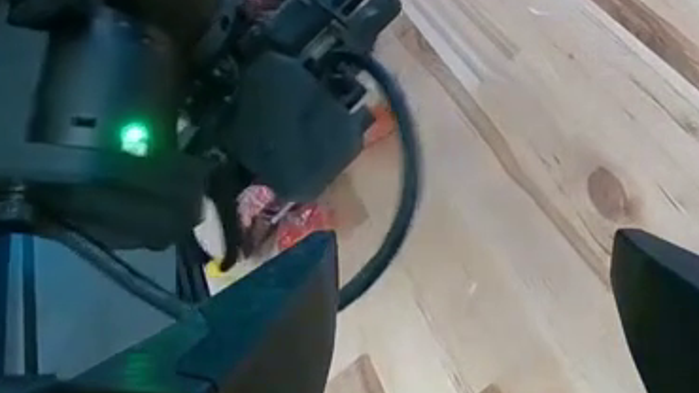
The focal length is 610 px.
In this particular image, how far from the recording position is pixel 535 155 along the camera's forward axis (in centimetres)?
32.1

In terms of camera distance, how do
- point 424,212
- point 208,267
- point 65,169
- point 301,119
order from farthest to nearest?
1. point 208,267
2. point 424,212
3. point 301,119
4. point 65,169

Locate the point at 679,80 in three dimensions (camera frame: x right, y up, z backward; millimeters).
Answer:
(164, 57, -283)

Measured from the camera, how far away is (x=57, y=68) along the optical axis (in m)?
0.20

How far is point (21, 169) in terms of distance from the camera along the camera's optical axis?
18.9cm

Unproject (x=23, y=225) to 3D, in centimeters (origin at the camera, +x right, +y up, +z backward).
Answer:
(-10.0, -0.9, -20.5)

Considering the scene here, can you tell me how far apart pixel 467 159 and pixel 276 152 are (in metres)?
0.12

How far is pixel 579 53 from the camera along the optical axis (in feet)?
1.06

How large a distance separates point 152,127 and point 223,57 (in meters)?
0.07

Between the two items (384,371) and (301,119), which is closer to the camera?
(301,119)

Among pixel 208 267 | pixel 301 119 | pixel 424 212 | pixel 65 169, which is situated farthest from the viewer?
pixel 208 267

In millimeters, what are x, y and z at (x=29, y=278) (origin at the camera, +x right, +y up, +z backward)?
(-1203, -306, -2529)

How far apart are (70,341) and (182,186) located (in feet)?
7.24

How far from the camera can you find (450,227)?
341 millimetres

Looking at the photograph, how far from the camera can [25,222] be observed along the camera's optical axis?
20.2 cm

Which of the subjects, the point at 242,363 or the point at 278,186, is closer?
the point at 242,363

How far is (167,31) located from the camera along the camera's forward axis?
23.5cm

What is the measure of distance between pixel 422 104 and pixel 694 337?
1.048ft

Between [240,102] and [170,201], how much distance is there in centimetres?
8.0

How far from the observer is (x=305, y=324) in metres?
0.09

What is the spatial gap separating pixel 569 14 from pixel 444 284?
0.17m

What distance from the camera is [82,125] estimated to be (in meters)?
0.20

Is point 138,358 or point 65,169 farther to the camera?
point 65,169
